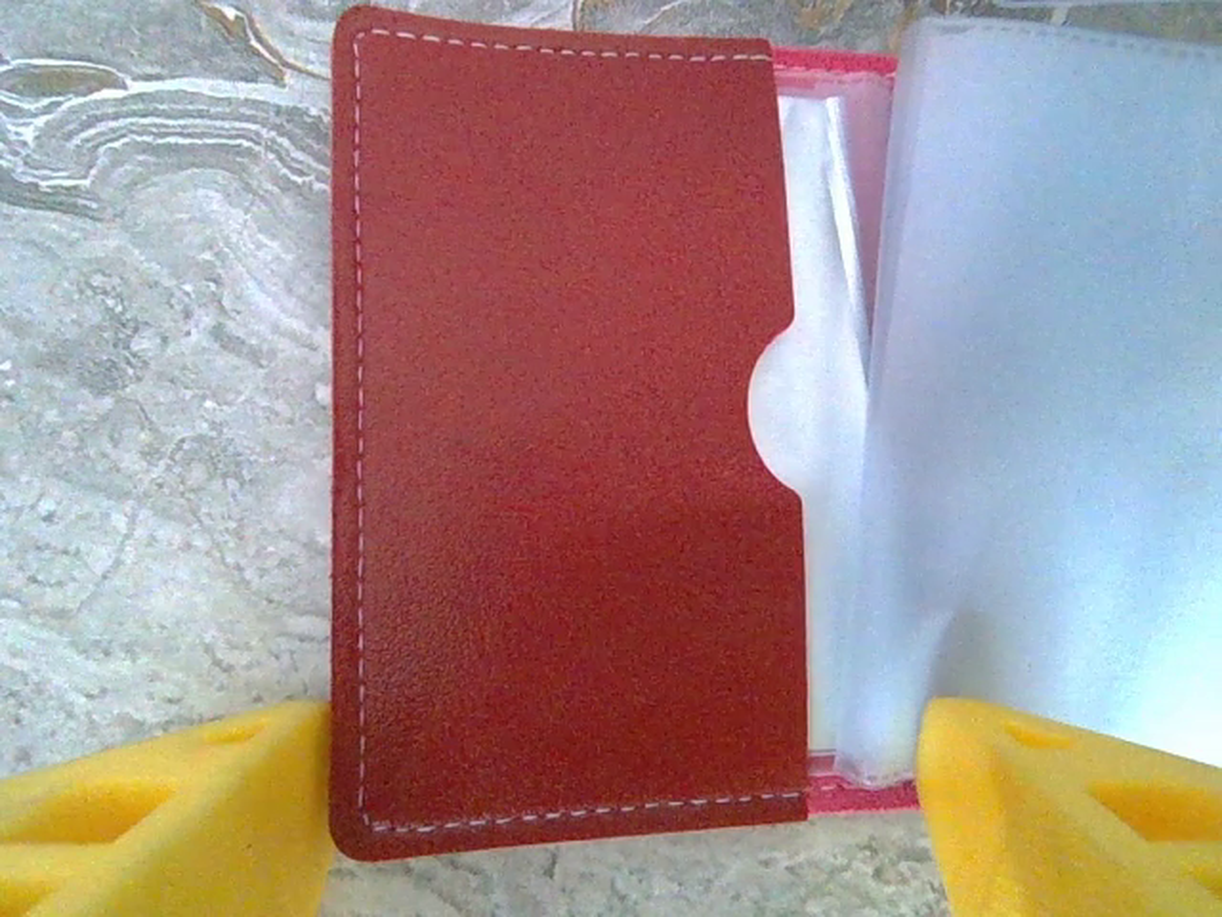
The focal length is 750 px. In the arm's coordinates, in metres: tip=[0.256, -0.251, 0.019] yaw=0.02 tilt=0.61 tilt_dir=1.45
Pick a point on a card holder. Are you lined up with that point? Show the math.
Card holder: at (556, 612)
Going straight down, the gripper lands at: (630, 741)
Error right in the picture ≈ -0.010 m
Error up in the picture ≈ 0.015 m
Picture right, in the arm's axes = (cos(yaw), sin(yaw)) = (cos(0.02), sin(0.02)) = (1.000, 0.020)
Picture up, in the arm's axes = (-sin(yaw), cos(yaw)) = (-0.020, 1.000)
Move = error right * picture right + error up * picture up = -0.010 * (1.000, 0.020) + 0.015 * (-0.020, 1.000) = (-0.010, 0.015) m
Target = tip + move = (0.256, -0.251) + (-0.010, 0.015) = (0.246, -0.236) m
Length of the move = sqrt((-0.010)^2 + 0.015^2) = 0.018 m
Lined up (within 0.02 m)? 0.018 < 0.02, so yes
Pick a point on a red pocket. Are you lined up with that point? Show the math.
Red pocket: at (575, 268)
Going straight down, the gripper lands at: (630, 741)
Error right in the picture ≈ -0.008 m
Error up in the picture ≈ 0.059 m
Picture right, in the arm's axes = (cos(yaw), sin(yaw)) = (cos(0.02), sin(0.02)) = (1.000, 0.020)
Picture up, in the arm's axes = (-sin(yaw), cos(yaw)) = (-0.020, 1.000)
Move = error right * picture right + error up * picture up = -0.008 * (1.000, 0.020) + 0.059 * (-0.020, 1.000) = (-0.009, 0.059) m
Target = tip + move = (0.256, -0.251) + (-0.009, 0.059) = (0.247, -0.192) m
Length of the move = sqrt((-0.009)^2 + 0.059^2) = 0.060 m
Lined up (within 0.02 m)? 0.060 >= 0.02, so no
